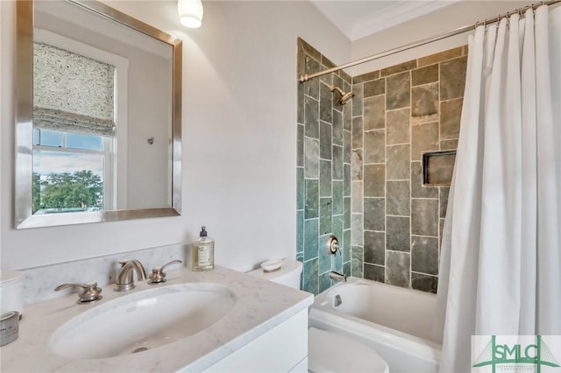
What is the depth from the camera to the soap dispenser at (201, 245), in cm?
108.0
